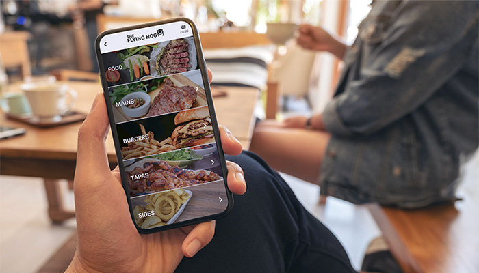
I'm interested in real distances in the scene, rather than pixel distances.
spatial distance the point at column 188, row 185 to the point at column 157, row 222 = 3cm
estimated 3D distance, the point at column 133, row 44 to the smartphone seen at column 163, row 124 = 6cm
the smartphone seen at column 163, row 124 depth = 33cm
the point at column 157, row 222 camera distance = 33cm
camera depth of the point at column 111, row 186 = 32cm
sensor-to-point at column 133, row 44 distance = 33cm
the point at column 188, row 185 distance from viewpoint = 34cm
